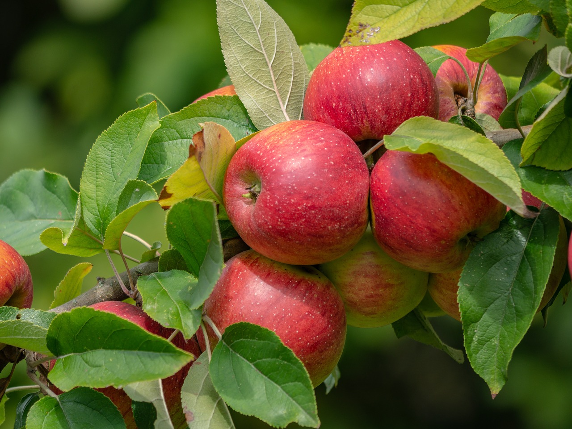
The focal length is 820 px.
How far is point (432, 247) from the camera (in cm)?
41.7
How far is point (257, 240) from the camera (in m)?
0.43
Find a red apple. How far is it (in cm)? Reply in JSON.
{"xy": [298, 192], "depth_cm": 41.1}
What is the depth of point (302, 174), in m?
0.41
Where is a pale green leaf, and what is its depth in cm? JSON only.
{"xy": [462, 156], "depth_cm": 37.7}
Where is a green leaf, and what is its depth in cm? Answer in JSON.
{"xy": [504, 290], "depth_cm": 40.6}
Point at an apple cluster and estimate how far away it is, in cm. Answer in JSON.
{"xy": [349, 203], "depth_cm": 41.8}
